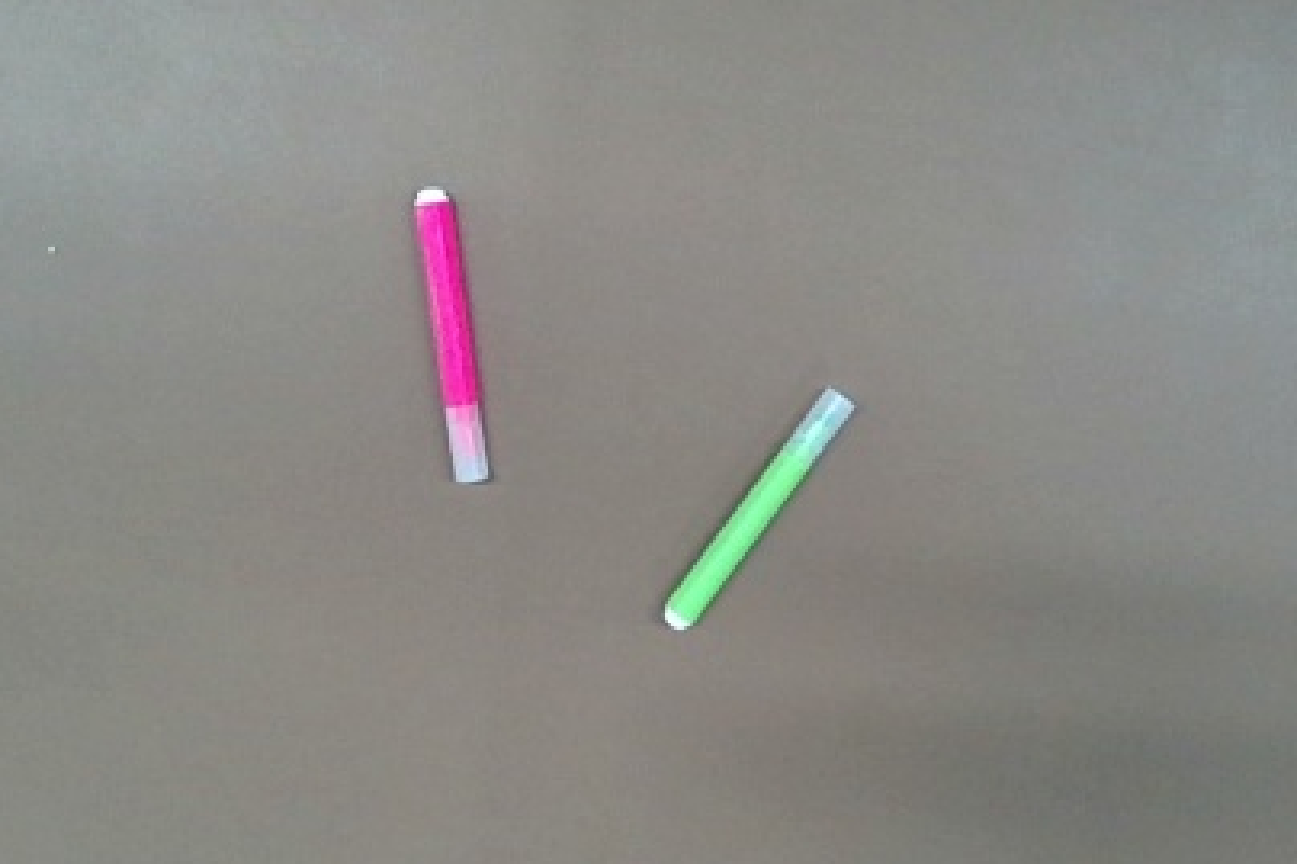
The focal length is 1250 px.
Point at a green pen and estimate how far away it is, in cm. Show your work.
Position in the image: (759, 512)
Endpoints: (672, 625), (844, 392)
Apparent size = √((844 - 672)² + (625 - 392)²) = 290 px
Physical size ≈ 13.3 cm
Distance from the camera = focal length × physical size / apparent size = 1250 × 13.3 / 290 = 57.3 cm
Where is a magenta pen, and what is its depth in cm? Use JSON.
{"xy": [454, 335], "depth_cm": 56.0}
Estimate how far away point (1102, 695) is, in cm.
58.9
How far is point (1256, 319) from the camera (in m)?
0.558
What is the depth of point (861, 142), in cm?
54.9
